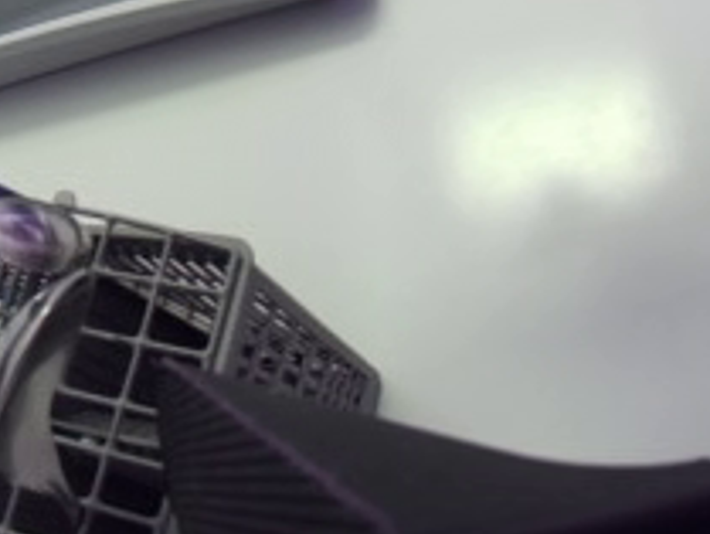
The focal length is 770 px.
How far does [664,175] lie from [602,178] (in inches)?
1.04

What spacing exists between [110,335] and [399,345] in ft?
0.45

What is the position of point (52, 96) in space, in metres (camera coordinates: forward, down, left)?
(0.470, -0.112, 0.197)

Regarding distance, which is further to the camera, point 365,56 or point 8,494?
point 365,56

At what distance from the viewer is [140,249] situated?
0.695ft

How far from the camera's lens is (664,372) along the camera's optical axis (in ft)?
0.87

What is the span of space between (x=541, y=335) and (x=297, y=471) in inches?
9.52

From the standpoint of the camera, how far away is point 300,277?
0.34 metres

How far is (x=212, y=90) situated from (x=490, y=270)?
19.3 centimetres

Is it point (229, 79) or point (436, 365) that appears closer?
point (436, 365)

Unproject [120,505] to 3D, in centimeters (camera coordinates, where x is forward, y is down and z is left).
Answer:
(19.0, 6.4, 5.8)

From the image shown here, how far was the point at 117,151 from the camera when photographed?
0.42 m

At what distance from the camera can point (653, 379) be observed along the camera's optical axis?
26.7cm

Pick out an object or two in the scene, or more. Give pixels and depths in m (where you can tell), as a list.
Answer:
- basket [110,358]: 0.206 m
- grey utensil [25,399]

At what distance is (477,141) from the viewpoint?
0.33 metres

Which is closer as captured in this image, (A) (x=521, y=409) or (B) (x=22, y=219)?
(B) (x=22, y=219)

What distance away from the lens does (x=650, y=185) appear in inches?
11.54

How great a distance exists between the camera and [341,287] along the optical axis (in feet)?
1.09
